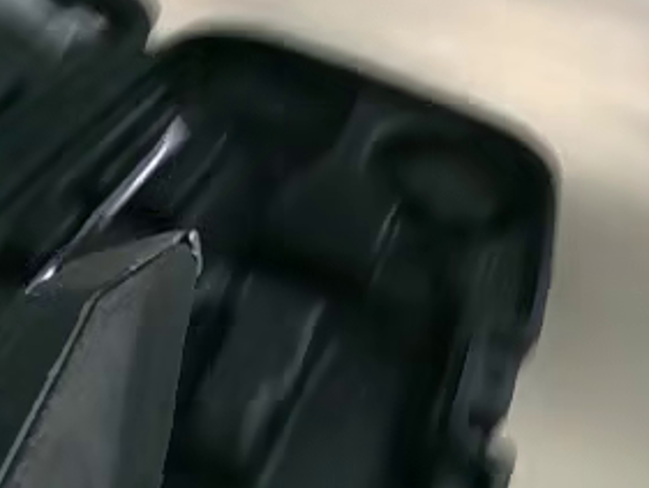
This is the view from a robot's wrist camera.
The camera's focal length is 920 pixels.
> Depth reading at point 617,336?
270mm
> Please tell me the depth of point 112,144 as seen from the camera.
261mm
> What distance is point 95,35 from the camera at?
298mm
> the depth at point 139,144?
267mm
> Report the depth value at point 255,93.
301mm
> Determine the distance from point 509,135 to point 95,35.
136mm
